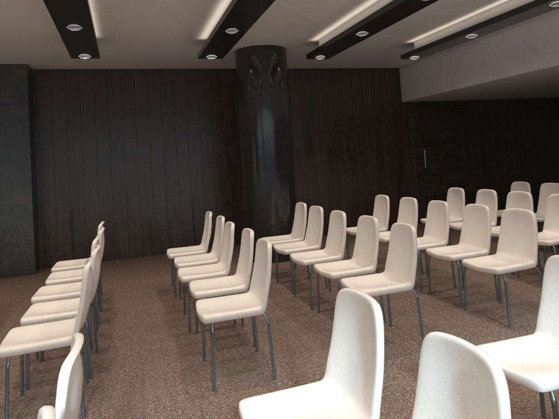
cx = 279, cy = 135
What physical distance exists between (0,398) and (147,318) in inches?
63.1

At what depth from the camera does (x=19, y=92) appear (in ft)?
23.6

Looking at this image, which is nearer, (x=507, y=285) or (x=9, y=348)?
(x=9, y=348)

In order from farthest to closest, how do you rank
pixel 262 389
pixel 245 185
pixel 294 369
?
1. pixel 245 185
2. pixel 294 369
3. pixel 262 389

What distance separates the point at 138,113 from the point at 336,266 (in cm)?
492

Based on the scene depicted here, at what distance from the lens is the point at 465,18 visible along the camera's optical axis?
20.5 ft

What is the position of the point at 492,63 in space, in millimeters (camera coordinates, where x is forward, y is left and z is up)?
(7277, -3234, 1097)

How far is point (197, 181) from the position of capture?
27.3 ft

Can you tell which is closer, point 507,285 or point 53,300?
point 53,300

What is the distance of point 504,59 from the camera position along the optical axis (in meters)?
7.03

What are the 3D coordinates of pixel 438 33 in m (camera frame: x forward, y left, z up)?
(6.83, -2.27, 1.47)

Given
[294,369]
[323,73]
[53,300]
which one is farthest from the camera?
[323,73]

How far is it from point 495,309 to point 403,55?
13.9 ft

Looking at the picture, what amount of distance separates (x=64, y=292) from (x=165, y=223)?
3.98 meters

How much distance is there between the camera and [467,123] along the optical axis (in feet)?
33.2

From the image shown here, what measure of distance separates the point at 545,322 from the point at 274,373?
172 centimetres

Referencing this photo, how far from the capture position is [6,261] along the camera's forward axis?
7.00 m

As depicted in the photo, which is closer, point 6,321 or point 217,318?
point 217,318

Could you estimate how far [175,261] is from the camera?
16.8 ft

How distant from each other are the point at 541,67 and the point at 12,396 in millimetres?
6767

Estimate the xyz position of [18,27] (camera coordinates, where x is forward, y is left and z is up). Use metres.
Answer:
(5.39, 2.93, 1.22)

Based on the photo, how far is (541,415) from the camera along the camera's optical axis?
2594 mm

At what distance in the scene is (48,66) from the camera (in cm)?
747
